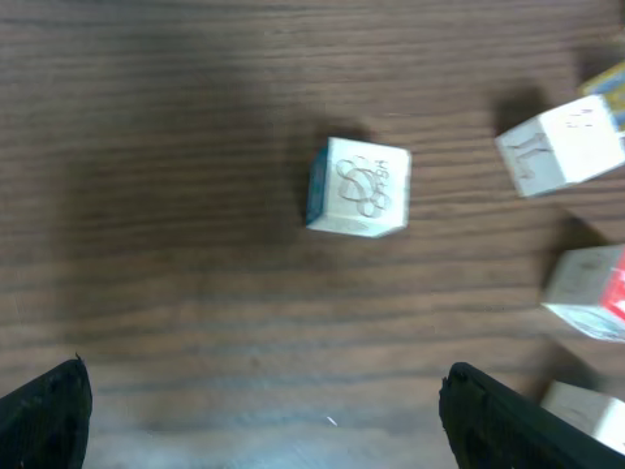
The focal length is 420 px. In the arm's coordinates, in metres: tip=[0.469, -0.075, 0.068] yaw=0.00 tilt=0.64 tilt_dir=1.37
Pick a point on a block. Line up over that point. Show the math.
Block: pixel (564, 147)
Where the gripper would land: (237, 351)
Offset right in the image ≈ 0.129 m
Offset up in the image ≈ 0.082 m
Image right, in the arm's axes = (cos(yaw), sin(yaw)) = (cos(0.00), sin(0.00)) = (1.000, 0.000)
Image up, in the arm's axes = (-sin(yaw), cos(yaw)) = (0.000, 1.000)
Move = offset right * image right + offset up * image up = 0.129 * (1.000, 0.000) + 0.082 * (0.000, 1.000) = (0.129, 0.082) m
Goal = tip + move = (0.469, -0.075) + (0.129, 0.082) = (0.598, 0.007) m
Length of the move = sqrt(0.129^2 + 0.082^2) = 0.153 m
Already lined up (within 0.02 m)? 0.153 >= 0.02, so no
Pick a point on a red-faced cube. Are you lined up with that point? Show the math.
Red-faced cube: pixel (612, 293)
Where the gripper would land: (237, 351)
Offset right in the image ≈ 0.144 m
Offset up in the image ≈ 0.024 m
Image right, in the arm's axes = (cos(yaw), sin(yaw)) = (cos(0.00), sin(0.00)) = (1.000, 0.000)
Image up, in the arm's axes = (-sin(yaw), cos(yaw)) = (0.000, 1.000)
Move = offset right * image right + offset up * image up = 0.144 * (1.000, 0.000) + 0.024 * (0.000, 1.000) = (0.144, 0.024) m
Goal = tip + move = (0.469, -0.075) + (0.144, 0.024) = (0.613, -0.051) m
Length of the move = sqrt(0.144^2 + 0.024^2) = 0.146 m
Lined up (within 0.02 m)? 0.146 >= 0.02, so no
